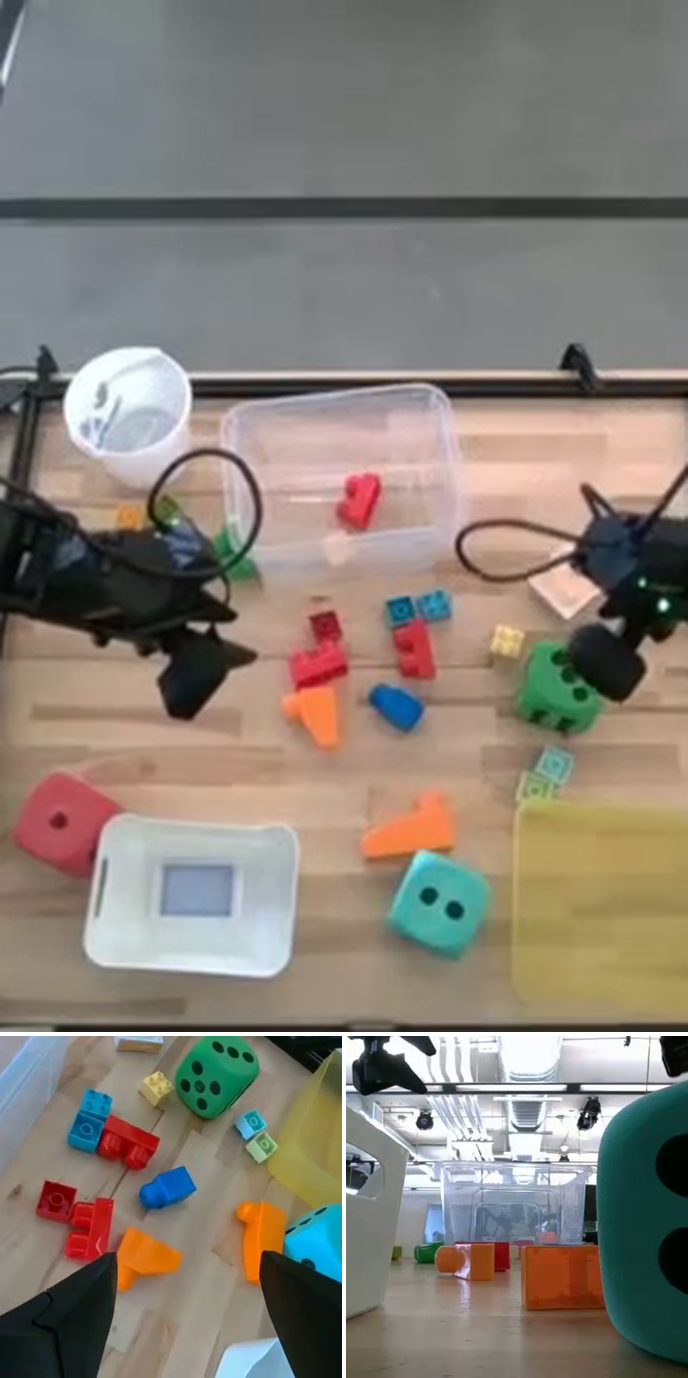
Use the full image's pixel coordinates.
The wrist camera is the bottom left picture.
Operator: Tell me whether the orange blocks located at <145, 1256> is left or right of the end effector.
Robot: left
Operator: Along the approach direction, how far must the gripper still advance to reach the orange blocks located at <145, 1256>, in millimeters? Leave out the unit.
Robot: 171
